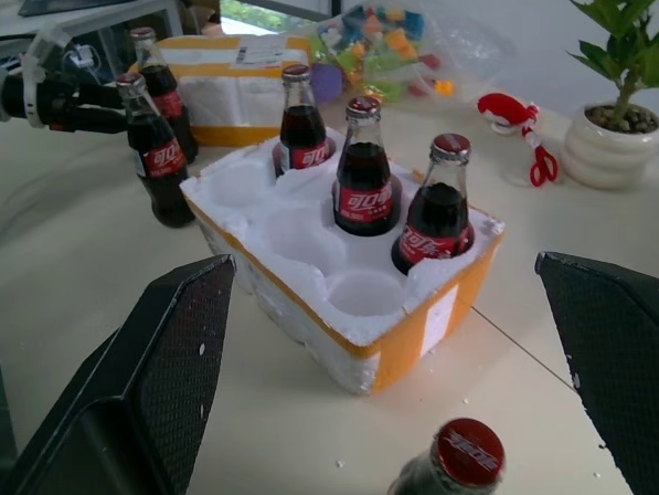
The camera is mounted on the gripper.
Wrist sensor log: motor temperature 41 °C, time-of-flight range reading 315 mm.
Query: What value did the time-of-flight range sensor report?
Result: 315 mm
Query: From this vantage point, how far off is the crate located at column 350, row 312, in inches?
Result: 12.6 in
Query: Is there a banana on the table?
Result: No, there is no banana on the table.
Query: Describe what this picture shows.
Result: A gripper's view of a pale table with cola bottles, some standing in a white foam holder with orange tape, along with a potted plant, a bag of colourful pieces and another robot arm holding a bottle.
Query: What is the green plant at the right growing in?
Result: The green plant is growing in a white pot.
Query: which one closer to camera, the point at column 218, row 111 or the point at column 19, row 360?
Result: the point at column 19, row 360
